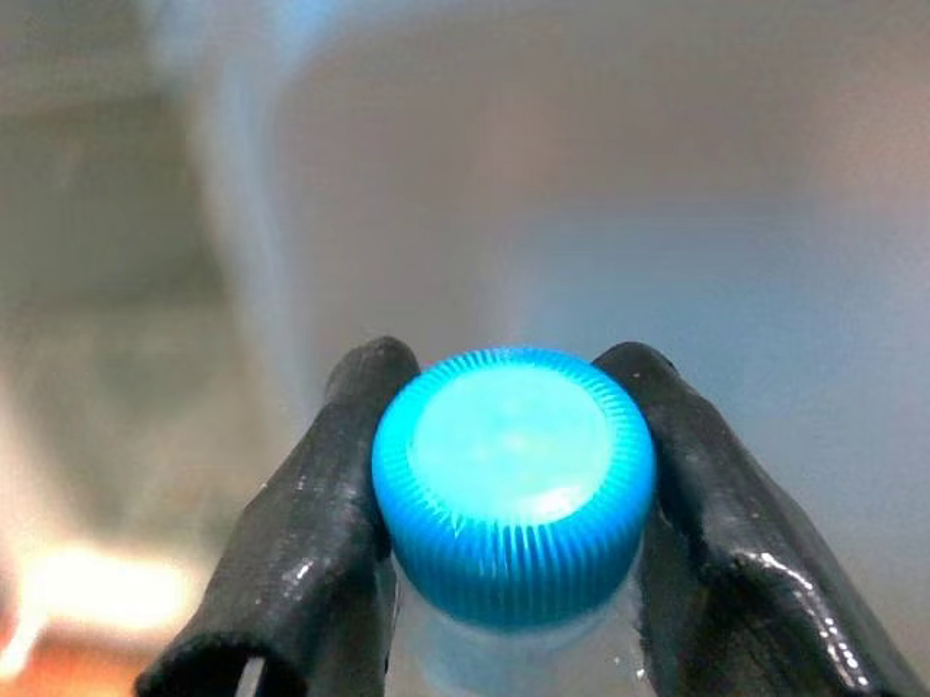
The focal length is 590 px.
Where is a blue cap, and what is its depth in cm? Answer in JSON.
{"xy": [515, 458], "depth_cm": 6.5}
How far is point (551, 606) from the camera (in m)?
0.062
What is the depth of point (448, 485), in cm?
6.3
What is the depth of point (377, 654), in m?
0.064
